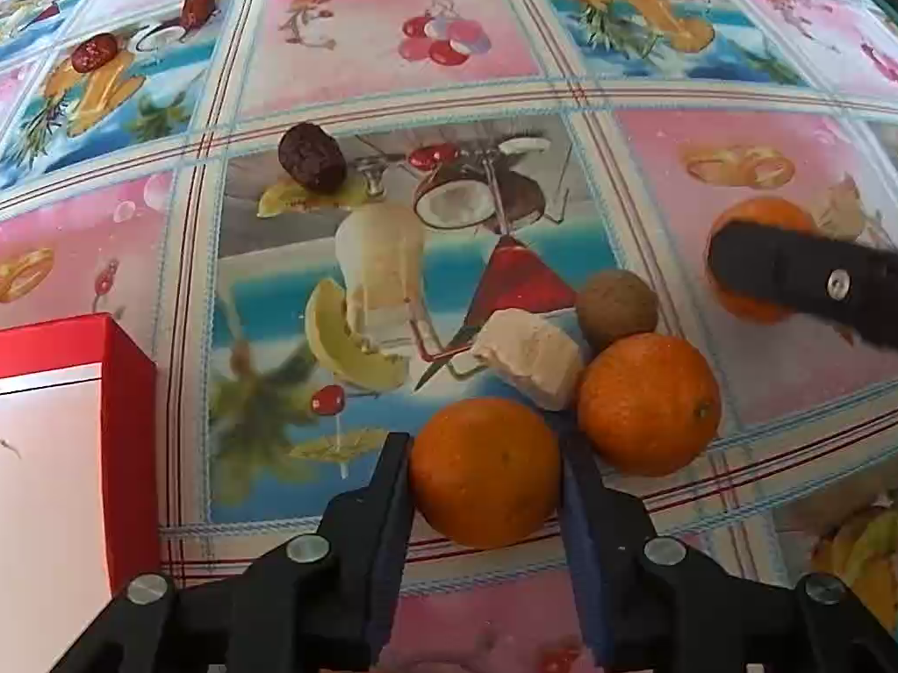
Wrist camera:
Scanning the photo from top to bottom, do you reach the pale cream chunk before the round orange fruit seen at column 484, row 471? yes
If y grows downward from the top of the photo, does the round orange fruit seen at column 484, row 471 have a bigger y than the pale cream chunk? yes
